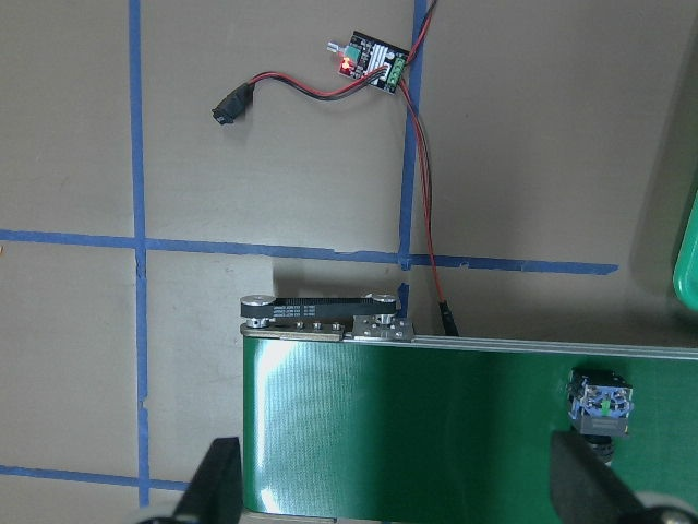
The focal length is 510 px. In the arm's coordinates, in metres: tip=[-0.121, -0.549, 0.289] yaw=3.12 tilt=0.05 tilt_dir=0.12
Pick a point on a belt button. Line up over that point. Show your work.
Belt button: at (603, 411)
Where the gripper would land: (384, 295)
Error right in the image ~ 0.156 m
Error up in the image ~ -0.075 m
Image right, in the arm's axes = (cos(yaw), sin(yaw)) = (cos(3.12), sin(3.12)) = (-1.000, 0.022)
Image up, in the arm's axes = (-sin(yaw), cos(yaw)) = (-0.022, -1.000)
Move = error right * image right + error up * image up = 0.156 * (-1.000, 0.022) + (-0.075) * (-0.022, -1.000) = (-0.154, 0.078) m
Target = tip + move = (-0.121, -0.549) + (-0.154, 0.078) = (-0.275, -0.471) m
Length of the move = sqrt((-0.154)**2 + 0.078**2) = 0.173 m
Already lined up (within 0.02 m)? 0.173 >= 0.02, so no
